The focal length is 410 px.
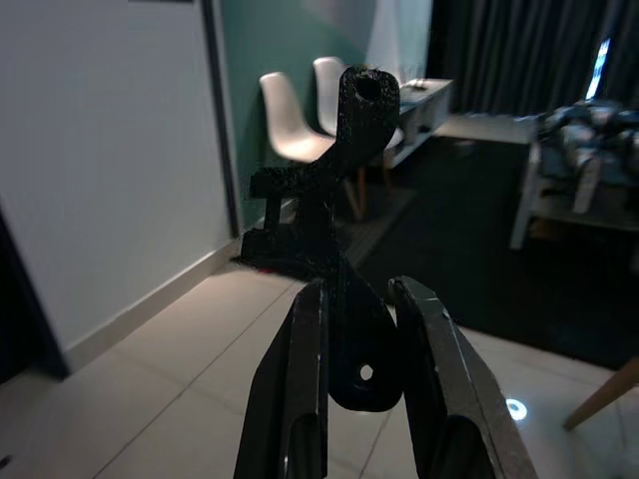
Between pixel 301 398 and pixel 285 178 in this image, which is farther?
pixel 285 178

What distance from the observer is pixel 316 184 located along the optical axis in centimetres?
11.3

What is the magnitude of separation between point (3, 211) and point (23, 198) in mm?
48

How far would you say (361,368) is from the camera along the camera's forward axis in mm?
97

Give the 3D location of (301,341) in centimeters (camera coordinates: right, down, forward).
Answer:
(-0.4, 2.0, 7.7)

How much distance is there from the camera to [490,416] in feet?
0.21

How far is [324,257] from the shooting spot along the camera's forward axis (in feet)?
0.36

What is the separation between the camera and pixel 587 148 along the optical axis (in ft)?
4.39

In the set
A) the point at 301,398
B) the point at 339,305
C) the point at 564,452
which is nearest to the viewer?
the point at 301,398

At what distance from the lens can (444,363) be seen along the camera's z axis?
7.3 cm

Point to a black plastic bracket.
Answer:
(316, 212)

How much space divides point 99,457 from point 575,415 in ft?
3.62

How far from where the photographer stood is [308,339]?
0.08 metres

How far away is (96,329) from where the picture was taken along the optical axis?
46.41 inches

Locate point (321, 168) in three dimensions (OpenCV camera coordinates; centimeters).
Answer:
(0.0, -1.9, 11.2)

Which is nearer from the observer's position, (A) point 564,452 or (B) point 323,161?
(B) point 323,161

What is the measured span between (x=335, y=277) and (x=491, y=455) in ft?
0.18

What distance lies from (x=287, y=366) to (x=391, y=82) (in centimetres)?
7.8
